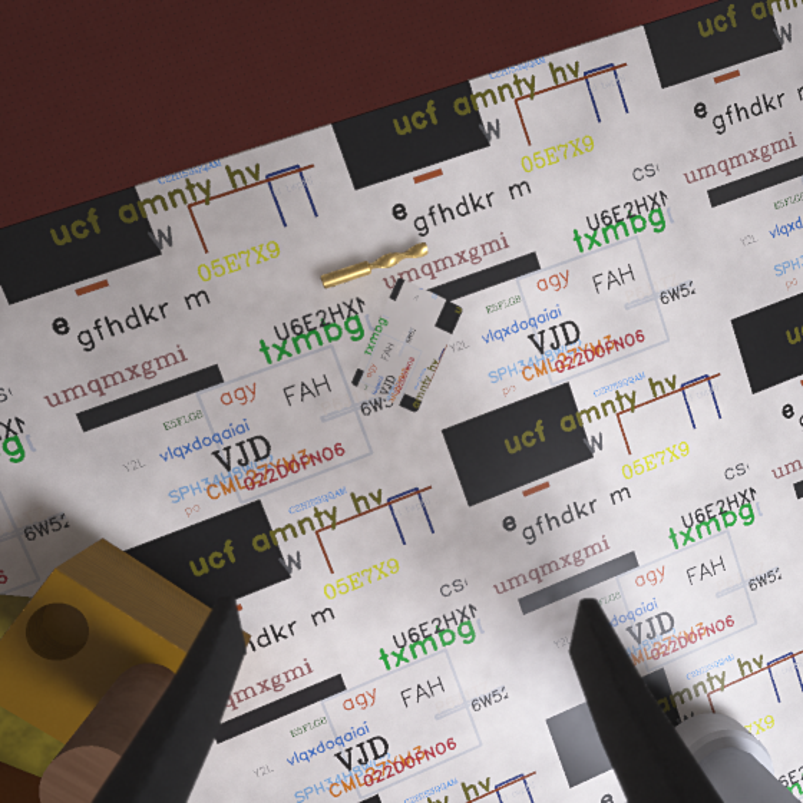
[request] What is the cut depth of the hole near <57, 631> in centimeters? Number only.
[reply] 1.5
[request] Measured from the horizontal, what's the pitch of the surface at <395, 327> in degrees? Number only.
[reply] 0
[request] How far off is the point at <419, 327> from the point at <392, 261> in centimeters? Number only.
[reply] 5.1
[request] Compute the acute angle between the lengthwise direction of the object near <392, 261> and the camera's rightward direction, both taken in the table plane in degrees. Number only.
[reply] 19
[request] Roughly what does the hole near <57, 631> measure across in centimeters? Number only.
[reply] 3.5
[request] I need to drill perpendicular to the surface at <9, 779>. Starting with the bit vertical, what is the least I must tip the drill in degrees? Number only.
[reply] 90
